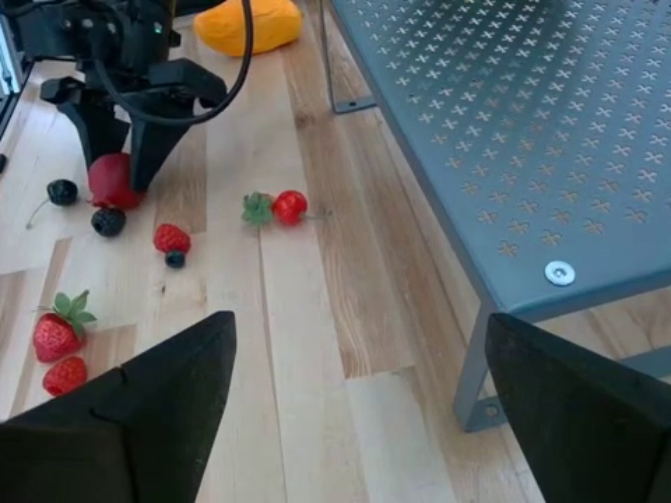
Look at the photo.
Input: Check whether the distance from the camera to the point at (x=239, y=139) exceeds 60 centimeters. Write 1 for yes and 0 for no.
Output: 0
Input: From where the camera is, is the point at (x=583, y=457) the more distant one compared to the point at (x=246, y=178)? Write 1 for yes and 0 for no.
Output: 0
Input: What's the z-distance of the point at (x=364, y=94) from the camera, in centimetres?
Output: 44.7
Input: Let me know the depth of the point at (x=408, y=204). (Unit: centimetres)
Output: 35.2
Input: Of the point at (x=24, y=208) and the point at (x=491, y=97), is the latter farther from the camera? Write 1 for yes and 0 for no.
Output: 0
Input: What distance separates the point at (x=246, y=178) from the point at (x=364, y=94), in centimetres?
Output: 14.7
Input: Any idea how far the point at (x=239, y=139) is from the point at (x=408, y=204), in centimetres?
Output: 18.0
